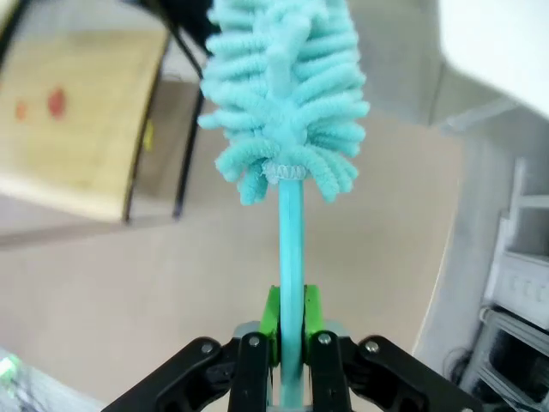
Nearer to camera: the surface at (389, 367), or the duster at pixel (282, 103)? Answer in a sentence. The surface at (389, 367) and the duster at pixel (282, 103) differ in depth, and the closer of them is the surface at (389, 367).
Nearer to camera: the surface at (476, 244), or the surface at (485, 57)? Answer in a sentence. The surface at (476, 244) and the surface at (485, 57) differ in depth, and the closer of them is the surface at (485, 57).
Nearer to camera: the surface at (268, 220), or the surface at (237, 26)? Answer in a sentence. The surface at (268, 220) and the surface at (237, 26) differ in depth, and the closer of them is the surface at (237, 26).
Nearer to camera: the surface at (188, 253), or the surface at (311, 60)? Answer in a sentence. The surface at (188, 253) and the surface at (311, 60) differ in depth, and the closer of them is the surface at (311, 60).
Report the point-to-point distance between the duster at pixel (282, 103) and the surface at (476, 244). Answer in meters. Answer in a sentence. The vector from the duster at pixel (282, 103) to the surface at (476, 244) has a length of 1.507 meters.
